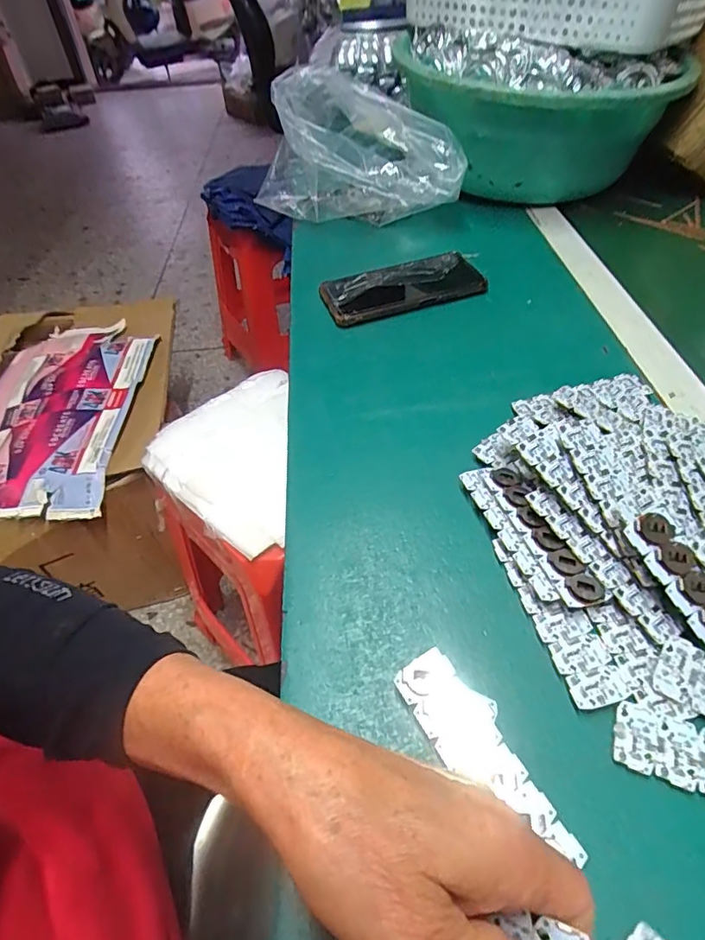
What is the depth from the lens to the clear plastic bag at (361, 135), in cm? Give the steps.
Edge pixels: (270, 165), (467, 165)
True size parallel to the image plane ~ 23.4 cm
Size in the image = 467 - 270 = 197 px
Focal length ~ 510 px
Distance = focal length * true size / size in the image = 510 * 23.4 / 197 = 60.6 cm
